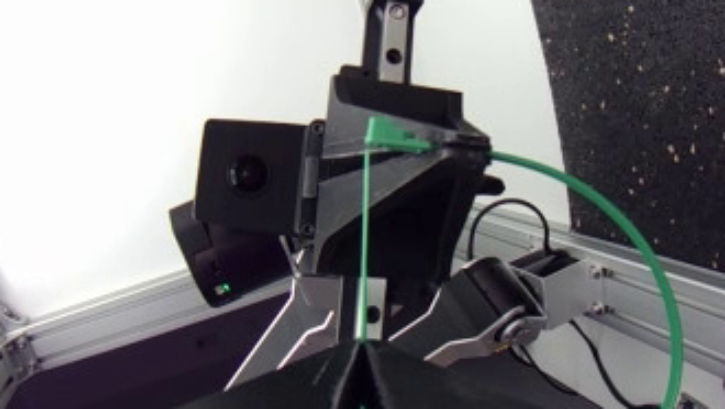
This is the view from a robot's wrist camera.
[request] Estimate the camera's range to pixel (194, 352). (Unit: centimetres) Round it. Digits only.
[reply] 158
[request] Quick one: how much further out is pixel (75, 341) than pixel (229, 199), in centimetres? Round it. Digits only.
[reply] 47
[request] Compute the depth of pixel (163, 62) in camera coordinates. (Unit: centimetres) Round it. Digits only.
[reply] 70
